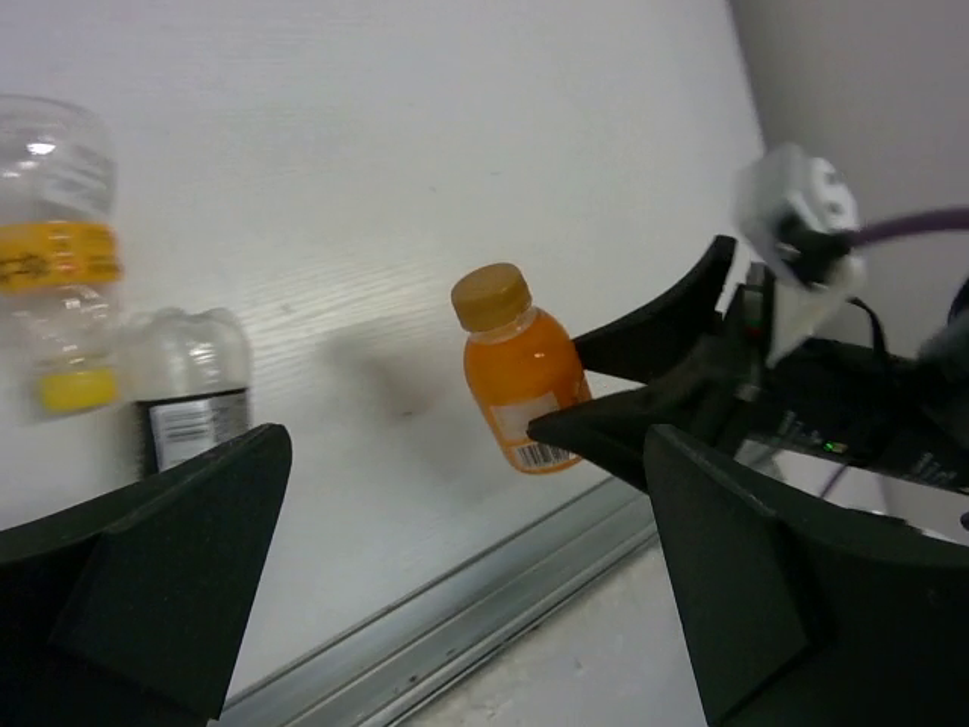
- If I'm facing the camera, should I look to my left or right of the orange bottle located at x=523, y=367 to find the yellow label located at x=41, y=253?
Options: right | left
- right
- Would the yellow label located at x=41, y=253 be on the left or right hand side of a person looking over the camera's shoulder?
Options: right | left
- left
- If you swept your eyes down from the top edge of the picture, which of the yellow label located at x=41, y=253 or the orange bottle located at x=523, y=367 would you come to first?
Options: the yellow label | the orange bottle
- the yellow label
